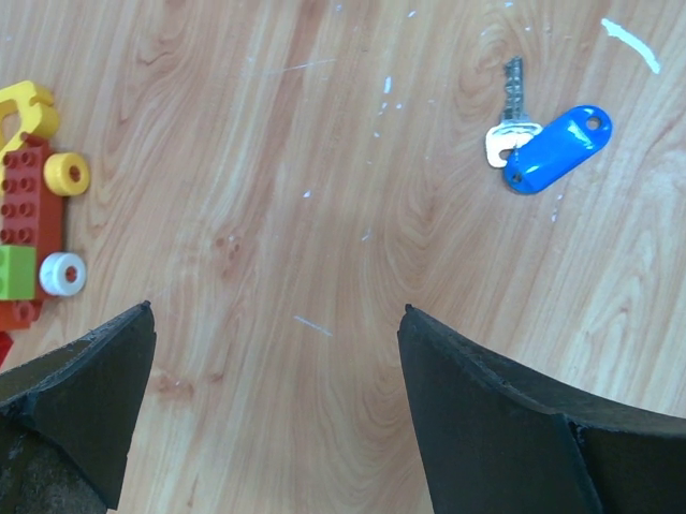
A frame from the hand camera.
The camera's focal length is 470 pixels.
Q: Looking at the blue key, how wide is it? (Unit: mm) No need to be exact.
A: approximately 22 mm
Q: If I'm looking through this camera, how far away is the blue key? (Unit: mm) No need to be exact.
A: approximately 204 mm
